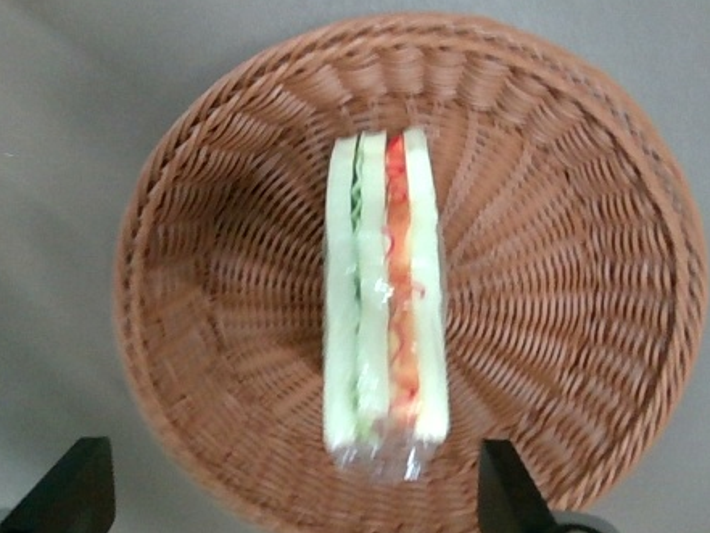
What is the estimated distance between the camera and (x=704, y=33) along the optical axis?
12.53 inches

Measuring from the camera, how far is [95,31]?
1.047 ft

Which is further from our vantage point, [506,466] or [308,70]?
[308,70]

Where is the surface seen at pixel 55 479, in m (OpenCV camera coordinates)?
(-0.061, 0.043, 0.126)

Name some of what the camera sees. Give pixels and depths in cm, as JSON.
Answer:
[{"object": "sandwich", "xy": [383, 305], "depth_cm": 26.5}]

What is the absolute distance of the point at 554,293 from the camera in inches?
13.71

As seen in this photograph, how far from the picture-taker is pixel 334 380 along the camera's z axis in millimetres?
254

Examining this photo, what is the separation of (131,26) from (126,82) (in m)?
0.029

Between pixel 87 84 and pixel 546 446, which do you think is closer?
pixel 87 84

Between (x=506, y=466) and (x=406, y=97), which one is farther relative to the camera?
(x=406, y=97)

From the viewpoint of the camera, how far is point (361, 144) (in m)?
0.303

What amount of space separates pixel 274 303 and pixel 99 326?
111mm

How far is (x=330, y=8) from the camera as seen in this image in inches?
12.41

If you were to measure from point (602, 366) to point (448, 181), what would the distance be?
0.448 ft

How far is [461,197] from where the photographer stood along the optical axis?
330 millimetres

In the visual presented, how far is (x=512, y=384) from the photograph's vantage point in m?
0.367

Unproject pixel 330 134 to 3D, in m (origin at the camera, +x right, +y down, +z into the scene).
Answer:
(-0.012, -0.068, 0.321)

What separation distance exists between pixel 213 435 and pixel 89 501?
0.220 meters
